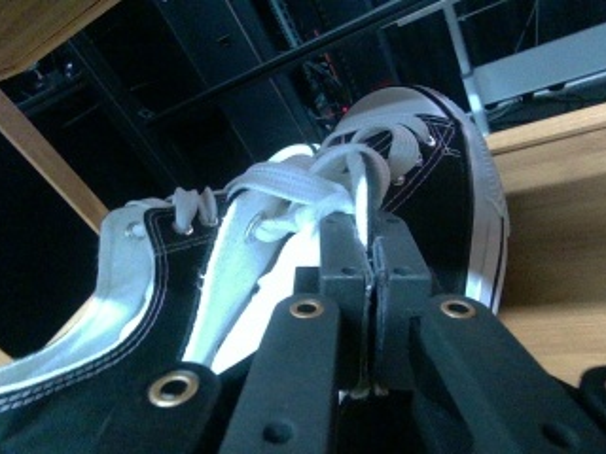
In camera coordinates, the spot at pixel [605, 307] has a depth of 13.7 centimeters.
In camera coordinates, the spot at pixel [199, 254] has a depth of 17.9 centimeters.
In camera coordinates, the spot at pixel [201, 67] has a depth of 137.8 centimeters.
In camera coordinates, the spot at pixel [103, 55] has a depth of 126.7 centimeters.
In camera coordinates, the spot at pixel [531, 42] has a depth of 148.8 centimeters.
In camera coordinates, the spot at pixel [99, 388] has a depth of 13.4 centimeters.
